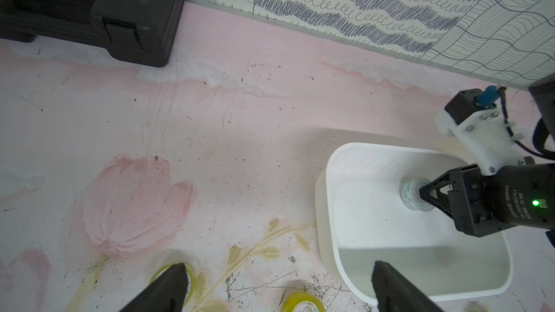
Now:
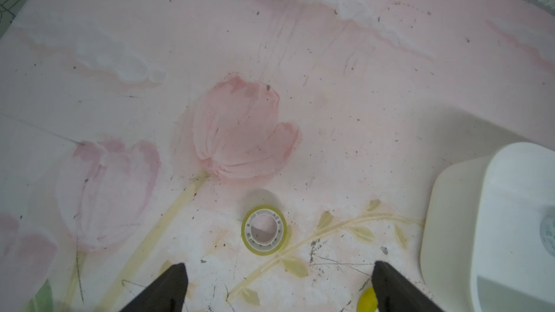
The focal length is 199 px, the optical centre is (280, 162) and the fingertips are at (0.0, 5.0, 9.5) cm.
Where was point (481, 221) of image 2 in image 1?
[331, 209]
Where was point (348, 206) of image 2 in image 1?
[251, 234]
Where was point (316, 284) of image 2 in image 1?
out of view
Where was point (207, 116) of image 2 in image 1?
[98, 201]
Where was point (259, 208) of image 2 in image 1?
[164, 268]
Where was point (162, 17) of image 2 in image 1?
[35, 126]
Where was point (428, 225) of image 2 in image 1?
[317, 224]
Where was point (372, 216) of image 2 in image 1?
[274, 234]
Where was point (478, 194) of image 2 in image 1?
[325, 190]
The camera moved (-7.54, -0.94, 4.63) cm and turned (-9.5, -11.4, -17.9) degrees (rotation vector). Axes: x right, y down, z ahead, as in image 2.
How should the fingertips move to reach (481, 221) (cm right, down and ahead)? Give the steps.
Match in image 1: (331, 209)
Lens distortion: small
With the camera's turn undone = (331, 209) rotated by (9.5, 11.4, 17.9) degrees = (360, 198)
Disparity in x = 360 - 481 = -121 px
Pixels from centre = 360 - 280 = 80 px
Depth = (focal length * move right - pixels from centre * move ahead) / disparity = (199 * (-7.54) - 80 * 4.63) / (-121) = (-1500.46 - 370.4) / (-121) = -1870.86 / (-121) = 15.5 cm
Right of the camera ~ 15.7 cm
Down from the camera ~ 4.3 cm
From the fingertips = (right, down, depth) - fingertips = (15.7, 4.3, 15.5) - (0.0, 5.0, 9.5) = (15.7, -0.7, 6.0) cm
Between the fingers? no
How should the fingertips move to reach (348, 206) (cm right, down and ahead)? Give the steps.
Match in image 1: (251, 234)
Lens distortion: small
With the camera's turn undone = (251, 234) rotated by (9.5, 11.4, 17.9) degrees = (276, 192)
Disparity in x = 276 - 348 = -72 px
Pixels from centre = 276 - 280 = -4 px
Depth = (focal length * move right - pixels from centre * move ahead) / disparity = (199 * (-7.54) - (-4) * 4.63) / (-72) = (-1500.46 - (-18.52)) / (-72) = -1481.94 / (-72) = 20.6 cm
Right of the camera ~ 7.1 cm
Down from the camera ~ 4.3 cm
From the fingertips = (right, down, depth) - fingertips = (7.1, 4.3, 20.6) - (0.0, 5.0, 9.5) = (7.1, -0.7, 11.1) cm
Between the fingers? no
